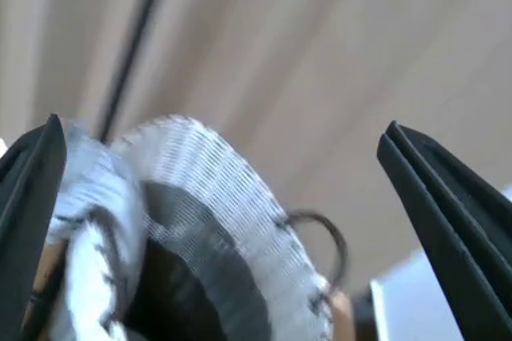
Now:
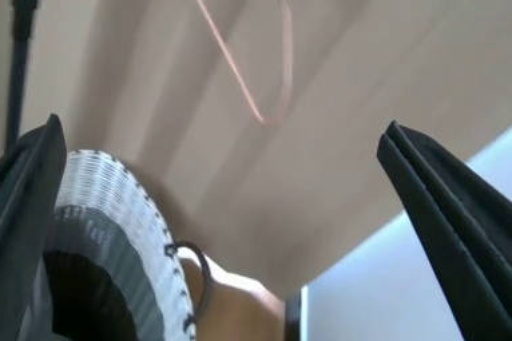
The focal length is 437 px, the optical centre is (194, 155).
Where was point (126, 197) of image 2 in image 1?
[218, 170]
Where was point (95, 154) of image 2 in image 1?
[186, 122]
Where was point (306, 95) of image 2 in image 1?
[409, 61]
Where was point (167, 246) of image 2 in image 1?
[278, 219]
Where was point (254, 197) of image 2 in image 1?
[329, 181]
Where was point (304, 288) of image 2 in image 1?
[373, 282]
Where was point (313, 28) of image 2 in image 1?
out of view
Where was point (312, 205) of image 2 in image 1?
[389, 190]
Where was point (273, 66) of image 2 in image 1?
[380, 26]
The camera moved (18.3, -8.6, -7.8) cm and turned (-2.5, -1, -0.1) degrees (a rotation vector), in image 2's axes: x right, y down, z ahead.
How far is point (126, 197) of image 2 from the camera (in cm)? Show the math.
Match in image 1: (218, 170)
Lens distortion: small
With the camera's turn undone = (218, 170) rotated by (2.5, 1, 0.1) degrees = (226, 151)
Shift in x = 226 - 126 = 100 px
Pixels from centre = 226 - 194 = 32 px
Depth = (focal length * move right - pixels from centre * move ahead) / shift = (437 * 18.3 - 32 * (-7.8)) / 100 = (7997.1 - (-249.6)) / 100 = 8246.7 / 100 = 82.5 cm
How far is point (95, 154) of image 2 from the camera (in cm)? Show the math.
Match in image 1: (186, 122)
Lens distortion: small
With the camera's turn undone = (186, 122) rotated by (2.5, 1, 0.1) degrees = (194, 103)
Shift in x = 194 - 95 = 99 px
Pixels from centre = 194 - 194 = 0 px
Depth = (focal length * move right - pixels from centre * move ahead) / shift = (437 * 18.3 - 0 * (-7.8)) / 99 = (7997.1 - 0) / 99 = 7997.1 / 99 = 80.8 cm
